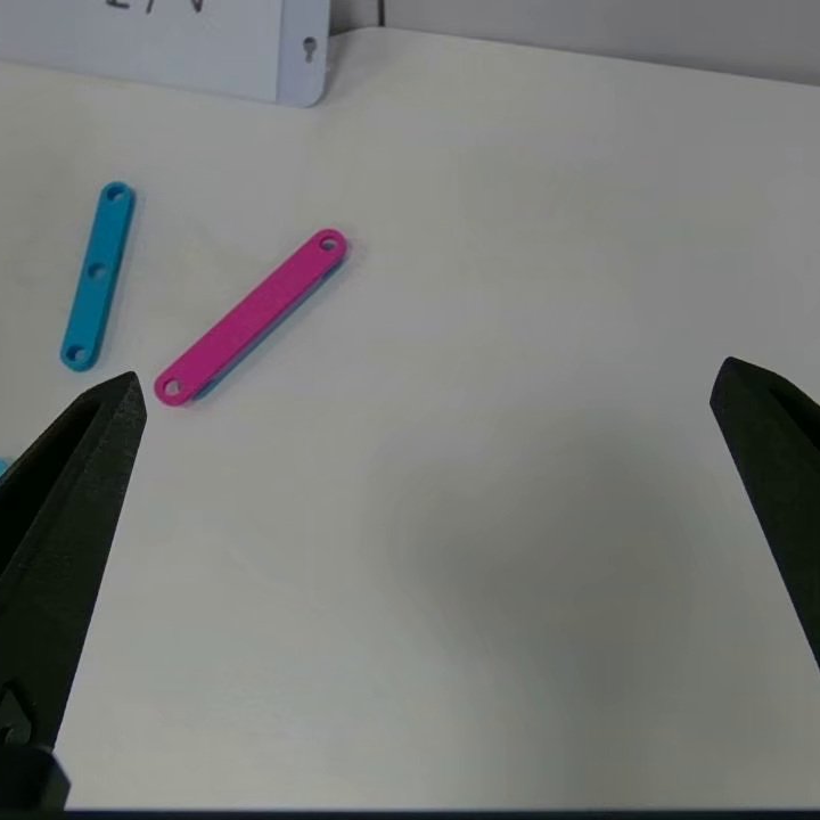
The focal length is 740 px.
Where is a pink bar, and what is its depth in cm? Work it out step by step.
Location: (207, 360)
Endpoints: (161, 401), (342, 236)
Size in the image = sqrt((342 - 161)^2 + (401 - 236)^2) = 245 px
Actual size: about 12.9 cm
Depth = focal length * actual size / size in the image = 740 * 12.9 / 245 = 39.0 cm
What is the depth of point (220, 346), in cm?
38.0
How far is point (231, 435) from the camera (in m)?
0.376
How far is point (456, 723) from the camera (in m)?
0.320
